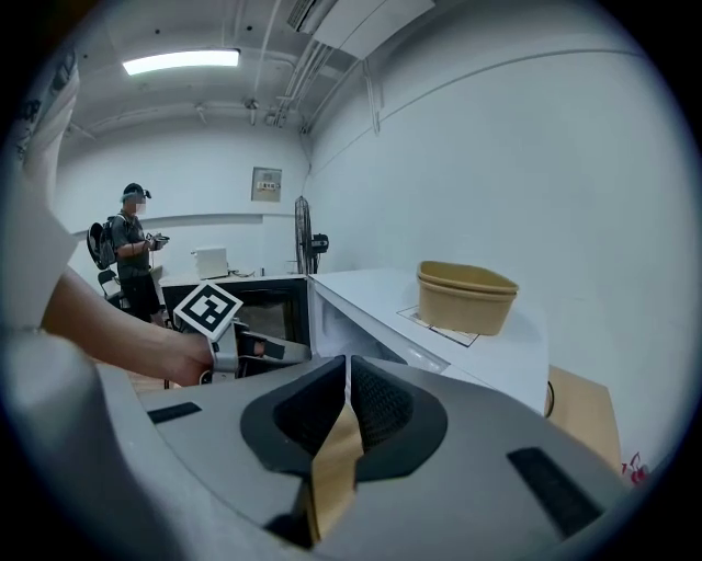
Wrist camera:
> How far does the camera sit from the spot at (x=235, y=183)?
194 cm
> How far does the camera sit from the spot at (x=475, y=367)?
10 cm
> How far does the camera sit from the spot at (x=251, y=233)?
224 cm
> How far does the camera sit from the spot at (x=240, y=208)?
207 cm
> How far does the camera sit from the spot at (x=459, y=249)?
76 cm
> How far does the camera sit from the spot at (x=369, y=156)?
126 cm
